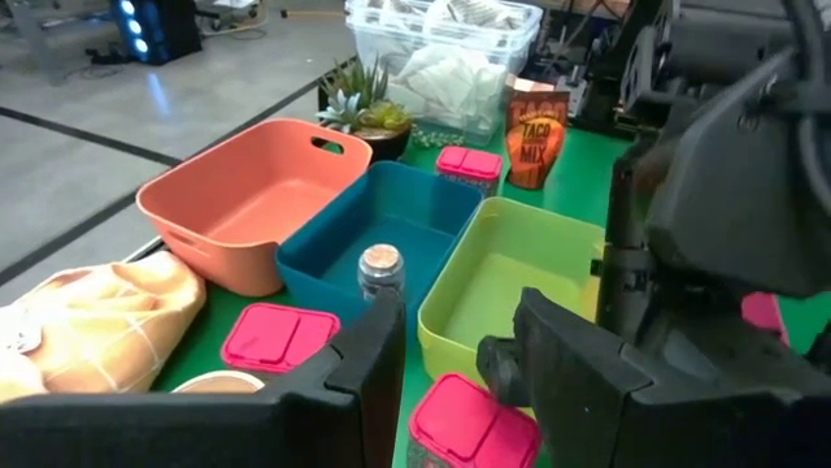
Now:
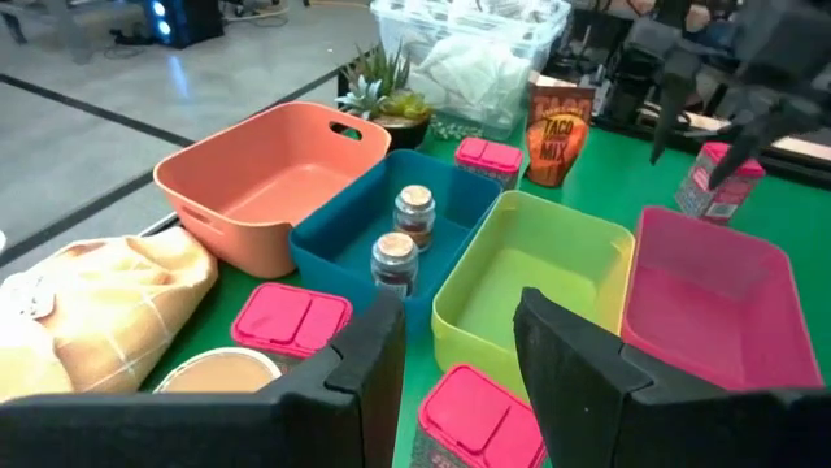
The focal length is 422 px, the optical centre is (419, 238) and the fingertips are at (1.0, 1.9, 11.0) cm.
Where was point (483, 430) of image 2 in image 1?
[472, 437]
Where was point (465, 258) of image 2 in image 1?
[450, 266]
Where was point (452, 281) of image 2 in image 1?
[437, 290]
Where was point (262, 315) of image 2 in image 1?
[252, 335]
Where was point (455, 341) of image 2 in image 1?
[442, 350]
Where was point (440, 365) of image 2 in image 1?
[430, 374]
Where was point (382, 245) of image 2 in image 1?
[368, 257]
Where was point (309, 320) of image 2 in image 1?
[298, 338]
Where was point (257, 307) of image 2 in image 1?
[246, 328]
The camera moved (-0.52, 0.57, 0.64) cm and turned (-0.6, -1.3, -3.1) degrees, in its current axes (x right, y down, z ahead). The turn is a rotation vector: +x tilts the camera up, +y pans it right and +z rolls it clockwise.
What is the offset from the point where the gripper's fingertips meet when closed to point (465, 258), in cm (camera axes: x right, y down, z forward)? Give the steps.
In image 1: (450, 266)
Lens distortion: small
With the camera's turn undone = (450, 266) rotated by (0.6, 1.3, 3.1) degrees = (458, 264)
Disparity in x = 458 − 465 = -7 px, too small to triangulate
Depth ≈ 34.6 cm
Right of the camera = (x − centre x) × depth / focal length = (465 − 419) × 34.6 / 422 = 3.8 cm
Down from the camera = (y − centre y) × depth / focal length = (258 − 238) × 34.6 / 422 = 1.6 cm
Offset = (right, down, depth) − fingertips = (3.8, 1.6, 34.6) − (1.0, 1.9, 11.0) = (2.8, -0.3, 23.6) cm
Is that point where the fingertips would close? no
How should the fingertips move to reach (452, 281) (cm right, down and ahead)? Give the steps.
In image 1: (437, 290)
Lens distortion: small
With the camera's turn undone = (437, 290) rotated by (0.6, 1.3, 3.1) degrees = (444, 287)
Disparity in x = 444 − 452 = -8 px, too small to triangulate
Depth ≈ 33.5 cm
Right of the camera = (x − centre x) × depth / focal length = (452 − 419) × 33.5 / 422 = 2.6 cm
Down from the camera = (y − centre y) × depth / focal length = (281 − 238) × 33.5 / 422 = 3.4 cm
Offset = (right, down, depth) − fingertips = (2.6, 3.4, 33.5) − (1.0, 1.9, 11.0) = (1.6, 1.5, 22.5) cm
Is that point where the fingertips would close? no
